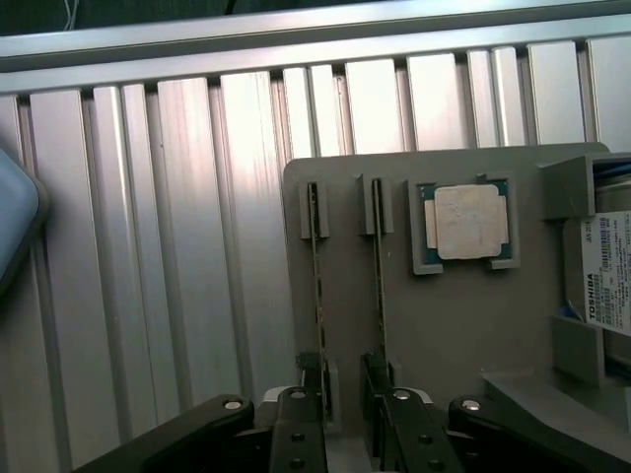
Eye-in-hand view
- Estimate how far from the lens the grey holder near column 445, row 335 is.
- Somewhere near 9.4 in.
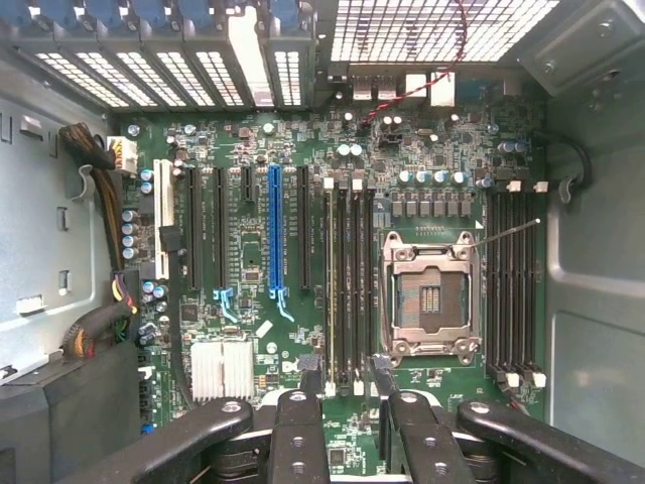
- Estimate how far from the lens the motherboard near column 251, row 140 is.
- Somewhere near 11.8 in.
